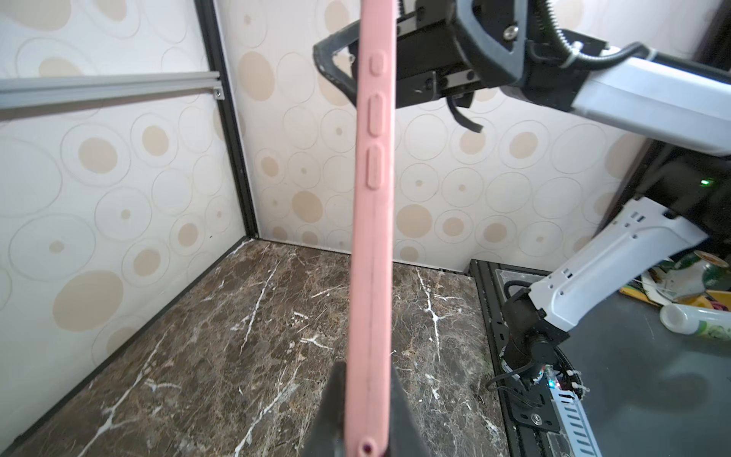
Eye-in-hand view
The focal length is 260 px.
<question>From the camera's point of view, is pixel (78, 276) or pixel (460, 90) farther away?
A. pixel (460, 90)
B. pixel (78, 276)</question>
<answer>B.</answer>
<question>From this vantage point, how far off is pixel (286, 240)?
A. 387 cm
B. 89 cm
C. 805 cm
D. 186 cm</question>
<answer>B.</answer>
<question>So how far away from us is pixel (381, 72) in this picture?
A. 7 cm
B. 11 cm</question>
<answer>A.</answer>
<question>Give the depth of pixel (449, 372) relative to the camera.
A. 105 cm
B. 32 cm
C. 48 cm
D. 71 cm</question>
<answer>C.</answer>
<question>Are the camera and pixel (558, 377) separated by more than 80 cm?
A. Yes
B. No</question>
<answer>B.</answer>
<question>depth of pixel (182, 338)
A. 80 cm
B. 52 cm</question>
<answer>B.</answer>
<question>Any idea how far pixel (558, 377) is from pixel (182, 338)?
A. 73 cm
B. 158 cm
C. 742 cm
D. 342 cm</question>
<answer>A.</answer>
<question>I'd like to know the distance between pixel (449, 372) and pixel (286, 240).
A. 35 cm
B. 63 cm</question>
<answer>B.</answer>
